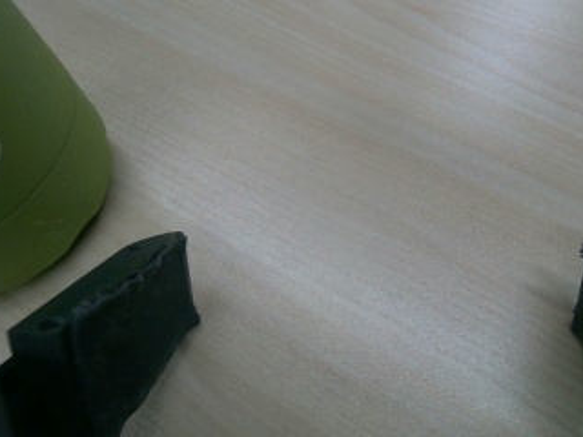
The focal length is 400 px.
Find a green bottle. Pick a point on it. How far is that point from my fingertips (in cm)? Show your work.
Where the fingertips would meet: pixel (376, 241), depth ~ 11.2 cm
Green bottle: pixel (33, 141), depth ~ 8.0 cm
Forward = object depth - fingertip depth = 8.0 - 11.2 = -3.2 cm
Right of the fingertips ~ -7.2 cm
Down from the fingertips ~ -2.2 cm
Distance = sqrt(forward**2 + right**2 + down**2) = sqrt((-3.2)**2 + (-7.2)**2 + (-2.2)**2) = 8.2 cm
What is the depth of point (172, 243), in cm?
7.4
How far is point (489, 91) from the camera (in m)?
0.131
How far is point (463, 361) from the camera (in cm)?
9.3
